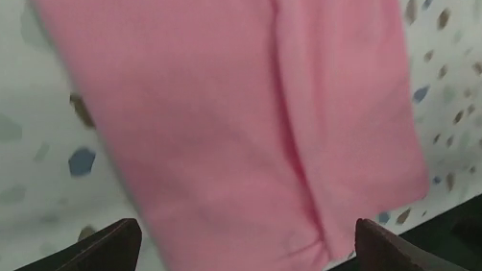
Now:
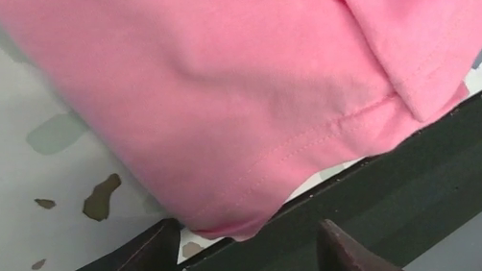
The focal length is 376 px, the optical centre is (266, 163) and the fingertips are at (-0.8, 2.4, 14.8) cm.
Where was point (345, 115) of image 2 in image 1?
[292, 251]
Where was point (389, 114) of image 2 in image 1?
[317, 252]
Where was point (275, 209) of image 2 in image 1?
out of view
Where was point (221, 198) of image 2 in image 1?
out of view
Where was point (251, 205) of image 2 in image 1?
out of view
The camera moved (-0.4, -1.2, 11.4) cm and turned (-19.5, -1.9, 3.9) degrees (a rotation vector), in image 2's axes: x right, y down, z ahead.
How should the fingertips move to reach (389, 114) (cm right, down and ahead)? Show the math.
Match in image 1: (317, 252)
Lens distortion: small
Corrected for the turn = (317, 252) rotated by (19.5, 1.9, -3.9) degrees = (330, 118)
Shift in x = 330 - 389 = -59 px
Pixels from centre = 330 - 266 = 64 px
Depth = (focal length · move right - pixels from centre · move ahead) / shift = (376 · (-0.4) - 64 · 11.4) / (-59) = (-150.4 - 729.6) / (-59) = -880 / (-59) = 14.9 cm
Right of the camera = (x - centre x) · depth / focal length = (389 - 266) · 14.9 / 376 = 4.9 cm
Down from the camera = (y - centre y) · depth / focal length = (114 - 163) · 14.9 / 376 = -1.9 cm
From the fingertips = (right, down, depth) - fingertips = (4.9, -1.9, 14.9) - (-0.8, 2.4, 14.8) = (5.7, -4.3, 0.1) cm
Between the fingers? no
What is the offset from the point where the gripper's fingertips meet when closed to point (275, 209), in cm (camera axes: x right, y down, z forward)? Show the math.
Match in image 1: out of view, so can't triangulate
Estimated depth ≈ 14.9 cm
Right of the camera = (x - centre x) · depth / focal length = (275 - 266) · 14.9 / 376 = 0.4 cm
Down from the camera = (y - centre y) · depth / focal length = (209 - 163) · 14.9 / 376 = 1.8 cm
From the fingertips = (right, down, depth) - fingertips = (0.4, 1.8, 14.9) - (-0.8, 2.4, 14.8) = (1.2, -0.6, 0.1) cm
Between the fingers? maybe
